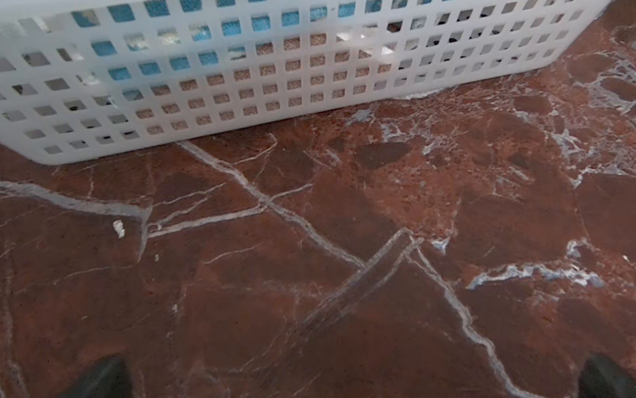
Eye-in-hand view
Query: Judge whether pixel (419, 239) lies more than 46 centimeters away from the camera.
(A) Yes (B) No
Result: (B)
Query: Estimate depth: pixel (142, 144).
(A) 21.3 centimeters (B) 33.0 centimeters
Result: (A)
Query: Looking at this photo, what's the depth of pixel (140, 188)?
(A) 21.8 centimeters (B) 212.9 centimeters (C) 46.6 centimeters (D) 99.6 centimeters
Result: (A)
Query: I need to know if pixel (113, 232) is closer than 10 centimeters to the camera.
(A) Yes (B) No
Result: (B)
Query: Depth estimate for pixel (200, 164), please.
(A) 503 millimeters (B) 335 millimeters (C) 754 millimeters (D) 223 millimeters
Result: (D)
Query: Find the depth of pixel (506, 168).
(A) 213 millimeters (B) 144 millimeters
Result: (A)
